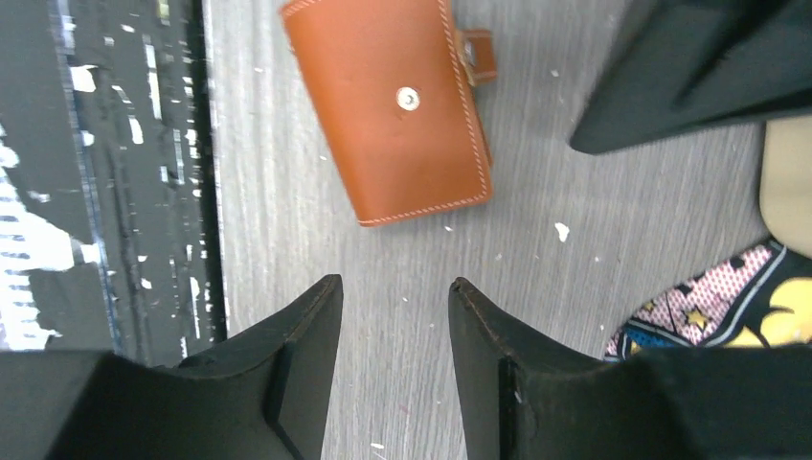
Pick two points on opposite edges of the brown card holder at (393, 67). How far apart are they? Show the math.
Actual span ≈ 8.0 cm
Edge pixels: (319, 117), (494, 78)
Span in pixels = √((494 - 319)² + (117 - 78)²) = 179 px
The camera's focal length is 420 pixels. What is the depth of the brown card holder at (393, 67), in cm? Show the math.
Depth = focal length × actual span / span in pixels = 420 × 8.0 / 179 = 18.8 cm
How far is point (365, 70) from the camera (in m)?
0.17
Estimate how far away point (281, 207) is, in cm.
22.7
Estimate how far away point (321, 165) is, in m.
0.22
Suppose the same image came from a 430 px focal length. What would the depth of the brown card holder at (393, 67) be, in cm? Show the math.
Depth = focal length × actual span / span in pixels = 430 × 8.0 / 179 = 19.2 cm
